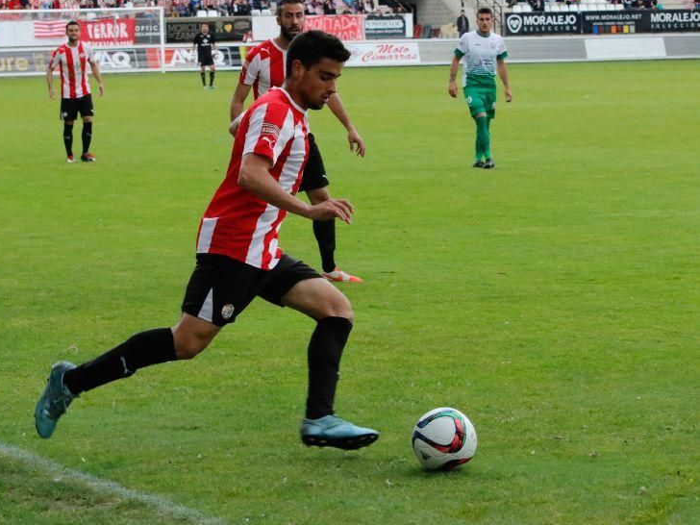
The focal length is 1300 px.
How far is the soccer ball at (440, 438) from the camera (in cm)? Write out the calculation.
Edges: (411, 438), (477, 438)
True size ≈ 28.2 cm
Size in the image = 477 - 411 = 66 px
Depth = focal length * true size / size in the image = 1300 * 28.2 / 66 = 555.5 cm
